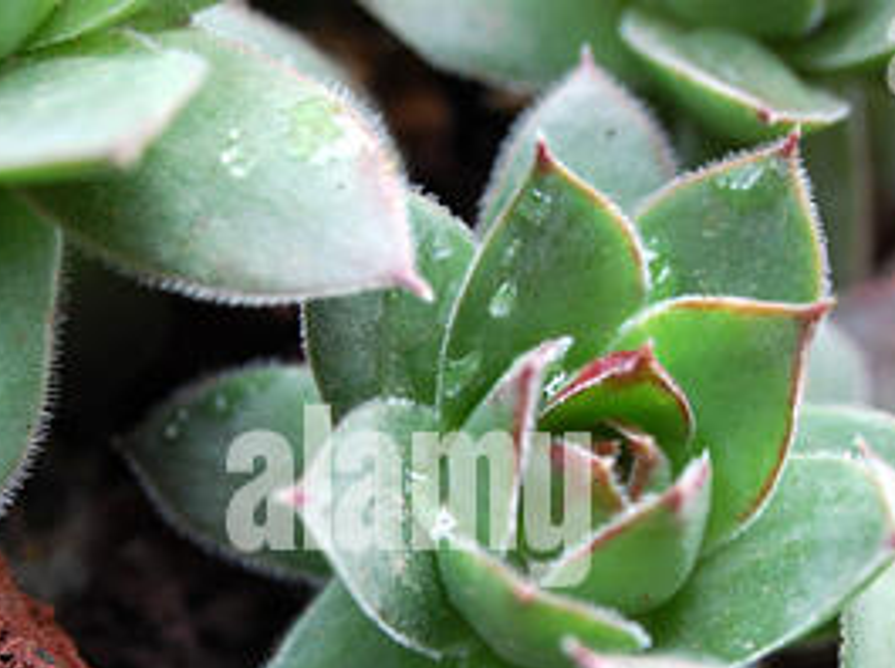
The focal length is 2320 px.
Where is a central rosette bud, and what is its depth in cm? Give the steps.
Location: (569, 504)
Opposite edges: (508, 659), (629, 352)
Size in the image = √((629 - 508)² + (659 - 352)²) = 330 px
Actual size ≈ 2.6 cm
Depth = focal length · actual size / size in the image = 2320 · 2.6 / 330 = 18.3 cm
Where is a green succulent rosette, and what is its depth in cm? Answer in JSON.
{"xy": [592, 433], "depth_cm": 19.2}
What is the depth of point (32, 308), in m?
0.193
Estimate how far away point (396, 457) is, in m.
0.189
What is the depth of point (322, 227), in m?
0.182
